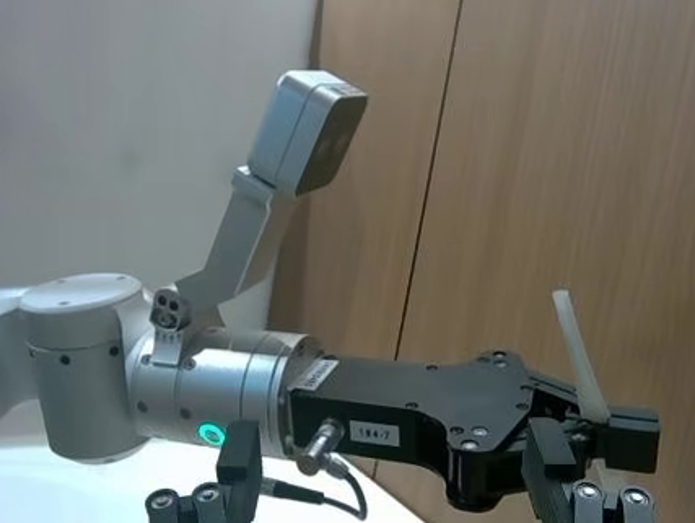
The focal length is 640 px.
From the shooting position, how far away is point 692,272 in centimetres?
47.4

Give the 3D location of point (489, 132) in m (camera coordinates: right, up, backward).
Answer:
(0.148, 0.134, -0.676)

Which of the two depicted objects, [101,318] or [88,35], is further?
[88,35]

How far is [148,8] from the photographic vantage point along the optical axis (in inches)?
35.31

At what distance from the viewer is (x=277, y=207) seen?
257mm

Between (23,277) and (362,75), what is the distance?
0.540 m

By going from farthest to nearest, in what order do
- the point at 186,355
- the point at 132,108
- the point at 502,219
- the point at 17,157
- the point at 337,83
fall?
the point at 132,108 → the point at 17,157 → the point at 502,219 → the point at 186,355 → the point at 337,83

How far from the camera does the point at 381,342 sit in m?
0.803

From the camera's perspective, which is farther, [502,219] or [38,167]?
[38,167]

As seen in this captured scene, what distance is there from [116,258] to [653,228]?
717 millimetres

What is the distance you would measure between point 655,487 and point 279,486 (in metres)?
0.331

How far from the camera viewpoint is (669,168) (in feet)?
1.641

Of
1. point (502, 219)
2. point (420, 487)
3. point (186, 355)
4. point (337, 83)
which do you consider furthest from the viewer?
point (420, 487)

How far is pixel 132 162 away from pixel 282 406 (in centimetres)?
73.9

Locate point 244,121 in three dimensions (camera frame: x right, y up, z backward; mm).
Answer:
(-157, 214, -995)

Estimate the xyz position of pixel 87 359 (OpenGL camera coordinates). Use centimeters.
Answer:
(-12.1, -4.6, -29.5)

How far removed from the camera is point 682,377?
47.3cm

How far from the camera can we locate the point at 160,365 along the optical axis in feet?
0.939

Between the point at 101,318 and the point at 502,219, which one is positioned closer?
the point at 101,318

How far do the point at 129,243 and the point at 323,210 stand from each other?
28.7 centimetres

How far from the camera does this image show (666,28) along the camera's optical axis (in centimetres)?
51.5

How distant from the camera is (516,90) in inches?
25.49

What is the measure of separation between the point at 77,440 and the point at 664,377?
0.416m
